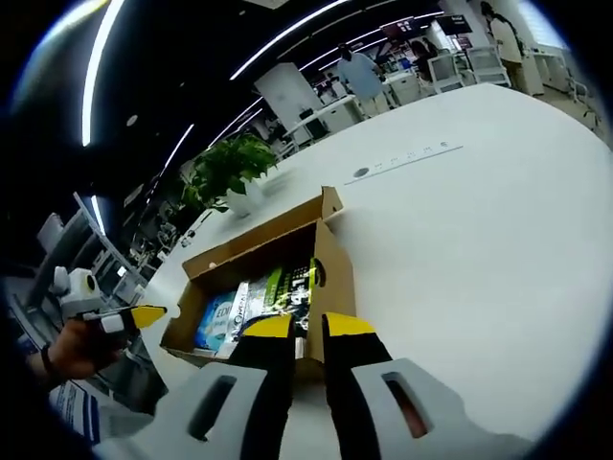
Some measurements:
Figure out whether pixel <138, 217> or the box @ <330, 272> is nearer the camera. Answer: the box @ <330, 272>
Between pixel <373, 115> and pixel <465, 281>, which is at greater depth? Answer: pixel <373, 115>
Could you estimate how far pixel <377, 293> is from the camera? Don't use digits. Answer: twenty-two centimetres
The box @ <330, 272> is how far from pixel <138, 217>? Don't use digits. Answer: six hundred seventy-three centimetres
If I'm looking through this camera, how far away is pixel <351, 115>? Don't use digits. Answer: two hundred seventy-two centimetres
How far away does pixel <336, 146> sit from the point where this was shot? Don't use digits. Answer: seventy-six centimetres
